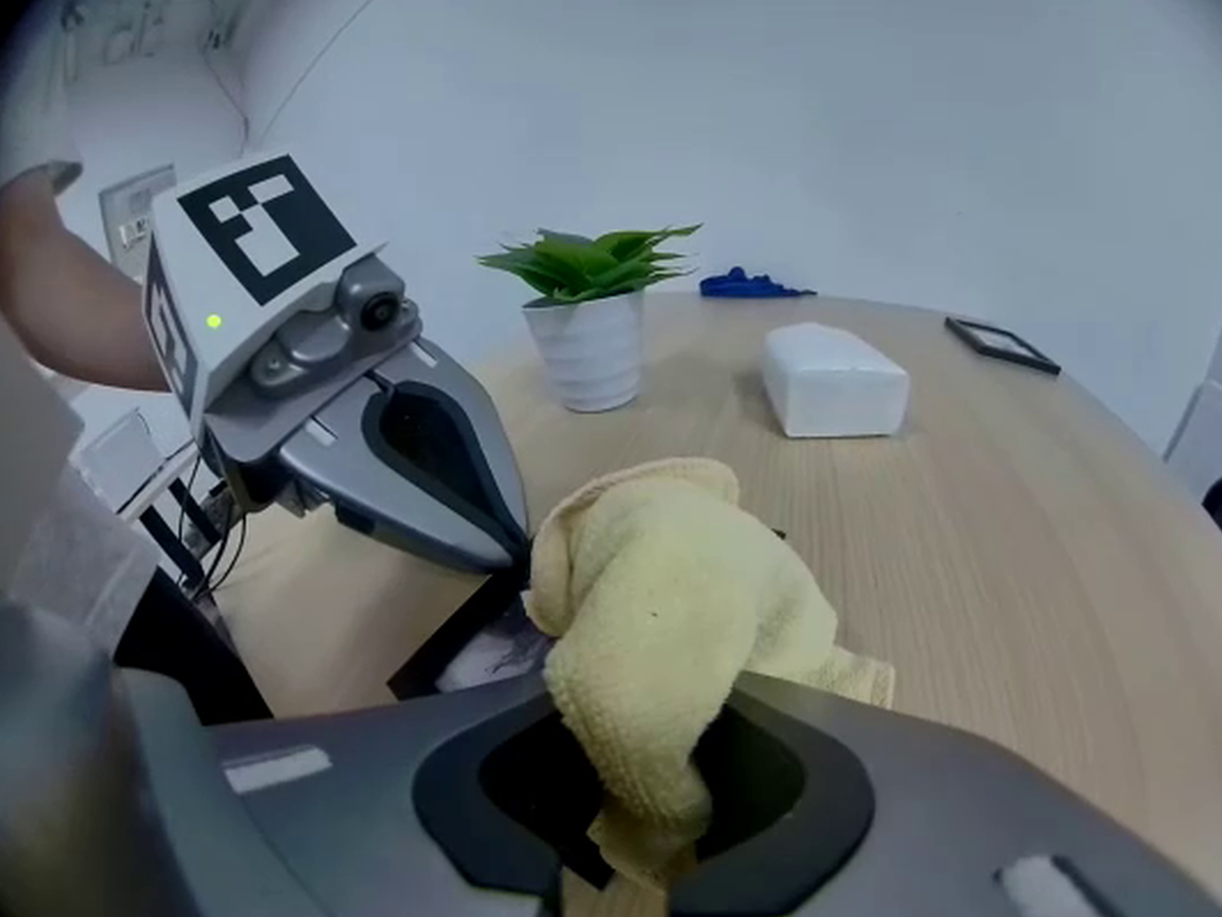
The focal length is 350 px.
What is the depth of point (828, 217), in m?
0.630
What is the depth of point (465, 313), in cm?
101.1
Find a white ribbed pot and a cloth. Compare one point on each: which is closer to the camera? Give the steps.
White ribbed pot: pixel (591, 343), depth ~ 26.1 cm
Cloth: pixel (662, 589), depth ~ 7.7 cm
Comparison: 7.7 < 26.1
Closer: cloth
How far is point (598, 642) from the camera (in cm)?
7.4
